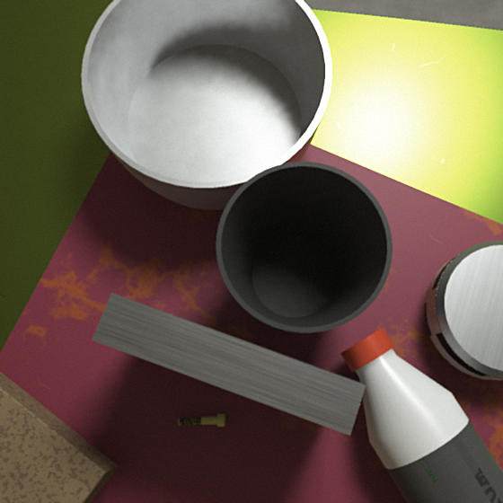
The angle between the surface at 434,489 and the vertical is 58°.
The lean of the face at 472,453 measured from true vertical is 59°.
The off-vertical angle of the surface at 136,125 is 90°.
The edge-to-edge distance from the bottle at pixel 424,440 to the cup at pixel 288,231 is 2.1 centimetres.
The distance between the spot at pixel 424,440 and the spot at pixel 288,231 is 15.2 centimetres.
